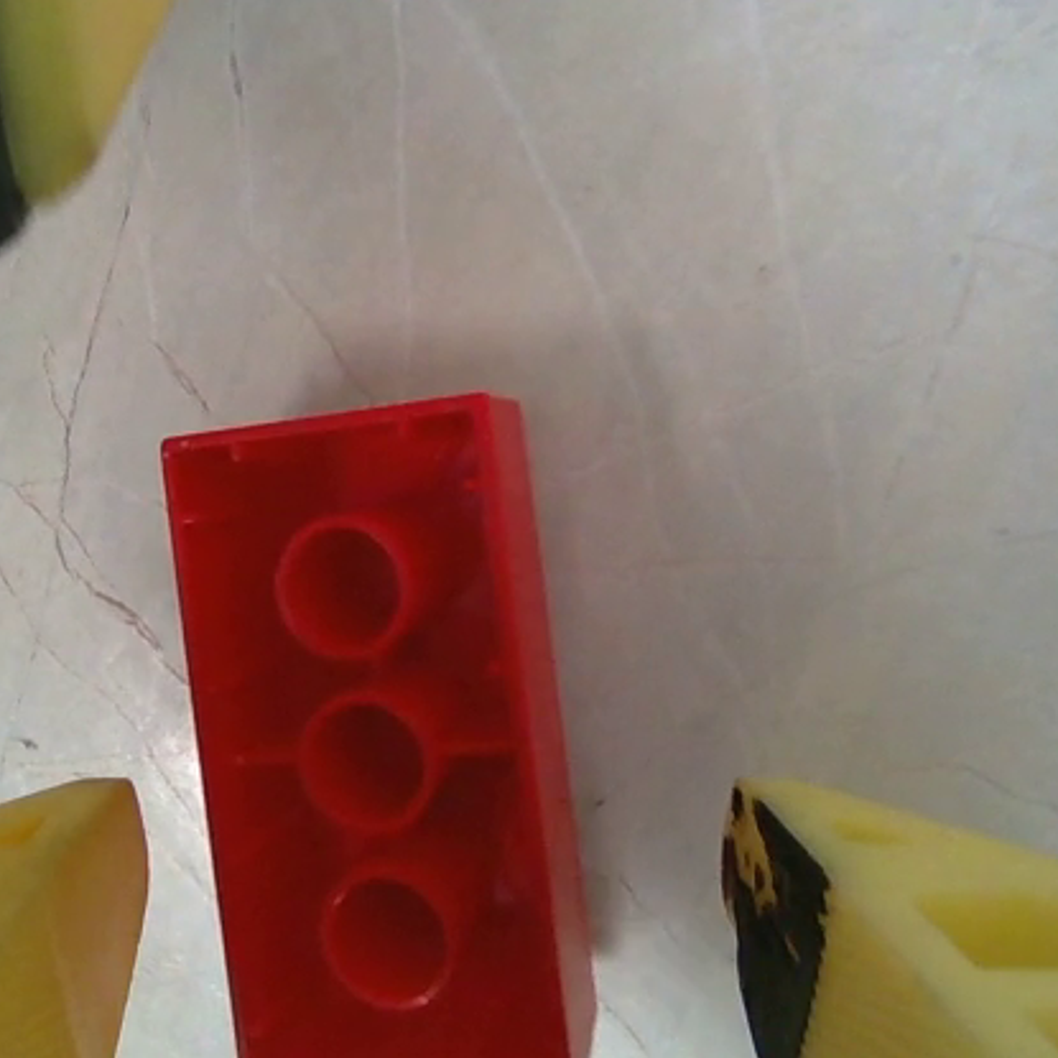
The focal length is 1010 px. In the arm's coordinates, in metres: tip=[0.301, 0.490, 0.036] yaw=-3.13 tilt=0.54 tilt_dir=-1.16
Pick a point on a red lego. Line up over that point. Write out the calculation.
Red lego: pixel (378, 732)
Spot straight below the gripper: (432, 832)
Error right in the image ≈ -0.005 m
Error up in the image ≈ 0.009 m
Image right, in the arm's axes = (cos(yaw), sin(yaw)) = (cos(-3.13), sin(-3.13)) = (-1.000, -0.012)
Image up, in the arm's axes = (-sin(yaw), cos(yaw)) = (0.012, -1.000)
Move = error right × image right + error up × image up = -0.005 × (-1.000, -0.012) + 0.009 × (0.012, -1.000) = (0.005, -0.009) m
New position = tip + move = (0.301, 0.490) + (0.005, -0.009) = (0.306, 0.481) m
Length of the move = √(0.005² + (-0.009)²) = 0.010 m
Already lined up (within 0.02 m)? 0.010 < 0.02, so yes
